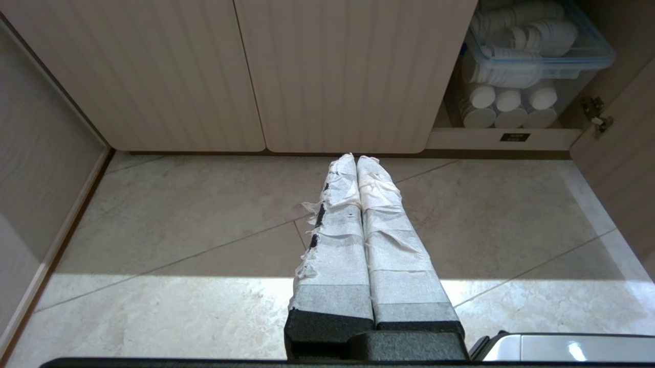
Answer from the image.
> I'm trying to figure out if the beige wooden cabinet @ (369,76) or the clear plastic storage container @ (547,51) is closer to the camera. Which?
the beige wooden cabinet
